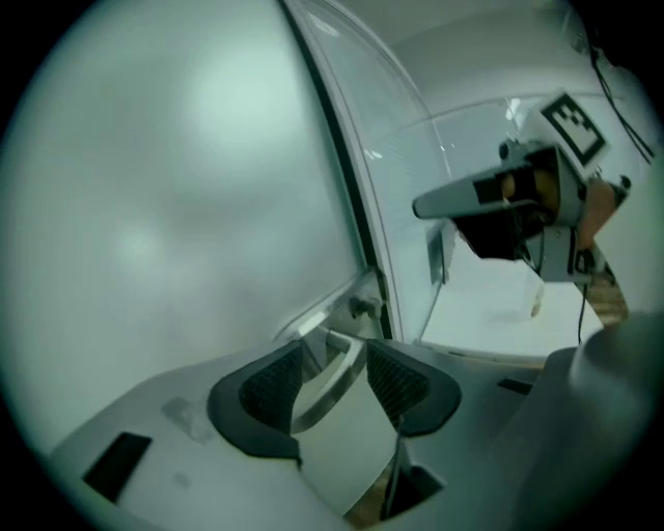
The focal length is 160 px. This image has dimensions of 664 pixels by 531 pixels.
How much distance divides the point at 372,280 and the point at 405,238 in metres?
0.228

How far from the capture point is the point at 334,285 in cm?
20.6

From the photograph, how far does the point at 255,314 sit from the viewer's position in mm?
136

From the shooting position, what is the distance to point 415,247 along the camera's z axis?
45.8 centimetres

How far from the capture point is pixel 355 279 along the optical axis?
0.750 ft

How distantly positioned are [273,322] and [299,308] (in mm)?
33

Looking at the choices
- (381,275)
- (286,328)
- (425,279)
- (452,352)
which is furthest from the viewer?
(425,279)

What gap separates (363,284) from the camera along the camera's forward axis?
0.225m

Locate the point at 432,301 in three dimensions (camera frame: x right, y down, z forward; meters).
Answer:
(0.383, 0.142, 0.547)

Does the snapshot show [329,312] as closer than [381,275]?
Yes

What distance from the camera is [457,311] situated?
452 mm

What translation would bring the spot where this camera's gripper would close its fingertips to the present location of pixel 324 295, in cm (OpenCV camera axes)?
(-2.0, -1.5, 8.5)

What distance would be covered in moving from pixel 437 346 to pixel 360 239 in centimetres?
40.3

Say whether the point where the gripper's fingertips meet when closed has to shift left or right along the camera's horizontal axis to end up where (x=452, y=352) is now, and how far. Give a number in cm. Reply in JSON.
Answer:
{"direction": "right", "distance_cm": 32.9}

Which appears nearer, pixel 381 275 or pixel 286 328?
pixel 286 328

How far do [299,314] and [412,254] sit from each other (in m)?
0.389

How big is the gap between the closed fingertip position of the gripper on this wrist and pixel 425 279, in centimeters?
52.8

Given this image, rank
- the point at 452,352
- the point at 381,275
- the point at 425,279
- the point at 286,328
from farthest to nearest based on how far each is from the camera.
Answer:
1. the point at 425,279
2. the point at 452,352
3. the point at 381,275
4. the point at 286,328

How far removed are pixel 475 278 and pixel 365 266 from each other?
0.652m

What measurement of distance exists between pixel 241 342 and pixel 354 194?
0.233 m

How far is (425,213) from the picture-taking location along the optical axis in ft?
0.438

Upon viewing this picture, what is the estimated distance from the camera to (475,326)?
14.50 inches

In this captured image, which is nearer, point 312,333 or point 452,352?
point 312,333

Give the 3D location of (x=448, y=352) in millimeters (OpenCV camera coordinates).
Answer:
(327, 249, 354)

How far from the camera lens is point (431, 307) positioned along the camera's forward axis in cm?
53.0

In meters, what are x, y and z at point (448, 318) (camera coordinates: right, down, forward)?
(0.383, 0.181, 0.441)
